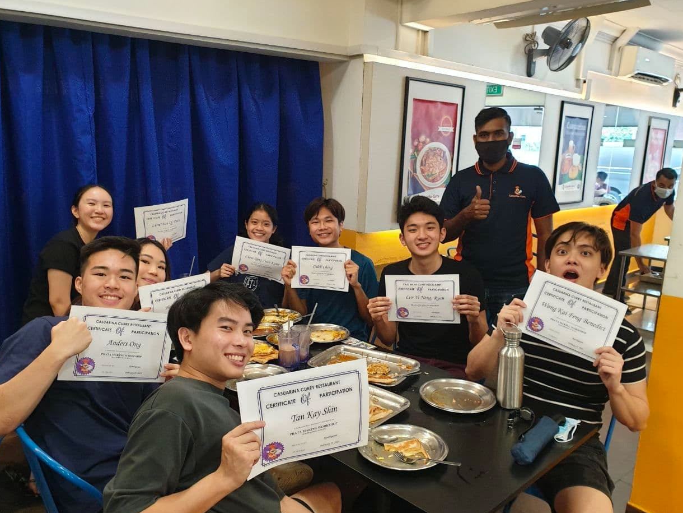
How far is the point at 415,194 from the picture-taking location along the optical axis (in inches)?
162

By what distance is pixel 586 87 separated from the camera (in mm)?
5736

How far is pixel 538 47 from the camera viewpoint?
5.04 m

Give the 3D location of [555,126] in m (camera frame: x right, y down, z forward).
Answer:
(2.24, -1.36, 5.44)

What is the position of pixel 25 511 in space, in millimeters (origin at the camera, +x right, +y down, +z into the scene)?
(-1426, 1147, 2301)

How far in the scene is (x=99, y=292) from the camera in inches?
67.7

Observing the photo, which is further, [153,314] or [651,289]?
[651,289]

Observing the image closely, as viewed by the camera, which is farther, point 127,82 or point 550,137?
point 550,137

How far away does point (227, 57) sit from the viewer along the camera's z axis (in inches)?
136

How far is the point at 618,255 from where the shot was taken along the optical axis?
17.7 feet

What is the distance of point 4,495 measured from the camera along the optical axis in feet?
7.83

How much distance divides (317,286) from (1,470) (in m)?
1.82

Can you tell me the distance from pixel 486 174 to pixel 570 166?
3.27m

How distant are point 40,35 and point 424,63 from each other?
8.38 feet

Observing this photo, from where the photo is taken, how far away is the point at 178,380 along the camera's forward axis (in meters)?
1.26

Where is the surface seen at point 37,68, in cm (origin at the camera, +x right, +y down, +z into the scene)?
(-161, -100, 272)

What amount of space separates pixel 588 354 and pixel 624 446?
1.89 m

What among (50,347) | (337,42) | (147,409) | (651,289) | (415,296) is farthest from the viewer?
(651,289)

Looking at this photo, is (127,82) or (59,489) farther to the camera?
(127,82)

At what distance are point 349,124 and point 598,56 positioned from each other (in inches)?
150

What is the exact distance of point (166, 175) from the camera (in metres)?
3.30

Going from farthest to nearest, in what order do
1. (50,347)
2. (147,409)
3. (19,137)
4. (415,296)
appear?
(19,137), (415,296), (50,347), (147,409)

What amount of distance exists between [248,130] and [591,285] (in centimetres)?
252
